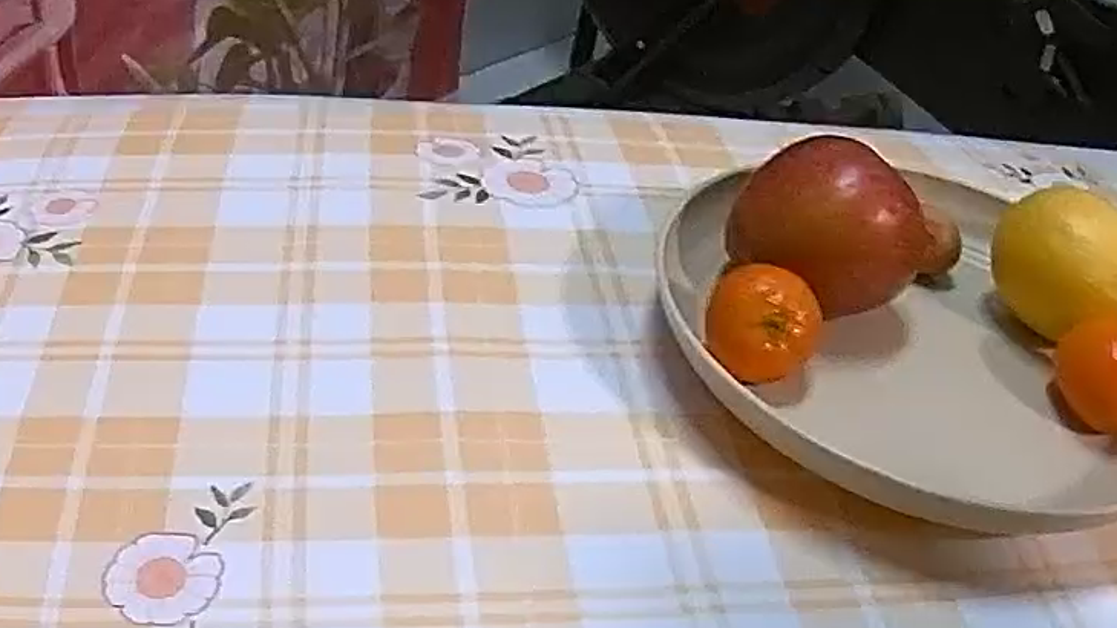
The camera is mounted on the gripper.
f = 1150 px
Prompt: How wide does the reddish apple seen at (826, 213) measure in metres?
Response: 0.062m

Prompt: please estimate depth for the reddish apple seen at (826, 213)
I need it in metres.
Response: 0.352m

Prompt: How far is the yellow fruit seen at (1065, 247) away from the reddish apple seen at (826, 213) in metres?
Response: 0.093m

Prompt: please estimate depth for the yellow fruit seen at (1065, 247)
I need it in metres.
Response: 0.376m

